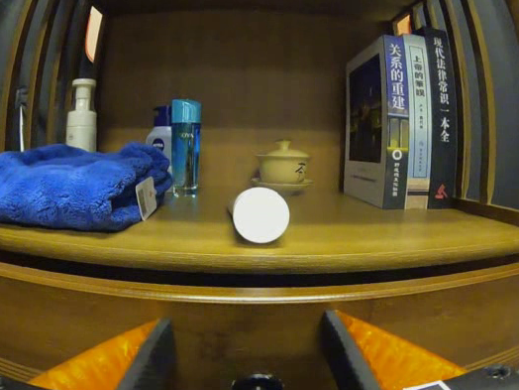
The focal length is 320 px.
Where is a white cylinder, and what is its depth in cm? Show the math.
Position in the image: (259, 208)
Edge pixels: (235, 226), (286, 204)
Size in pixels = √((286 − 235)² + (226 − 204)²) = 56 px
True size ≈ 4.0 cm
Depth = focal length × true size / size in pixels = 320 × 4.0 / 56 = 22.9 cm
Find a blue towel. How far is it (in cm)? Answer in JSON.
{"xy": [52, 187], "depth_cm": 21.4}
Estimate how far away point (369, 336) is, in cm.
11.9
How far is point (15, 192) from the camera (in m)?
0.212
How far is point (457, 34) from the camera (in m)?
0.321
